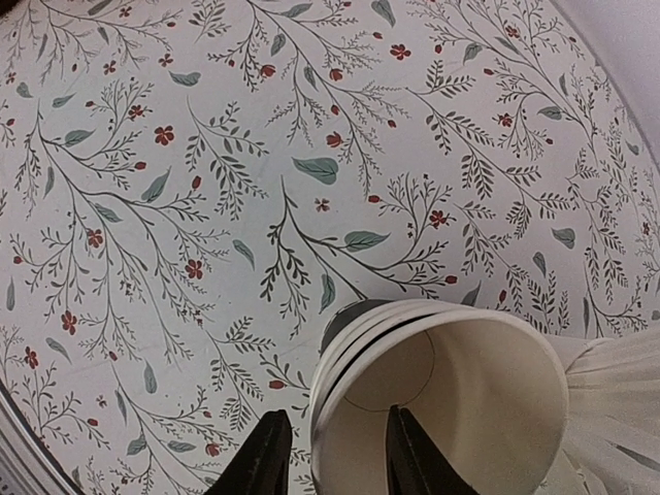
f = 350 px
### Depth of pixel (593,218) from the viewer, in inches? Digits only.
10.8

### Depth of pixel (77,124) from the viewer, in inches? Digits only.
9.0

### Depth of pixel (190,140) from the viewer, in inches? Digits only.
9.4

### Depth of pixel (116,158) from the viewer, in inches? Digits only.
9.2

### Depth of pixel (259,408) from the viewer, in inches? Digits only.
9.4

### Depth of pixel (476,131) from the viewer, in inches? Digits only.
10.3

